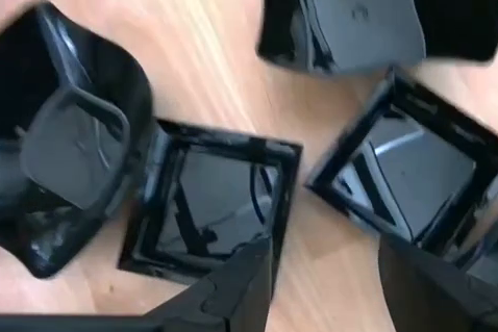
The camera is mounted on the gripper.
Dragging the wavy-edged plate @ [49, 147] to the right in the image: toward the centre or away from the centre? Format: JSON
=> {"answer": "toward the centre"}
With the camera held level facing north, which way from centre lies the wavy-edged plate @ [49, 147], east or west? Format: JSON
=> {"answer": "west"}
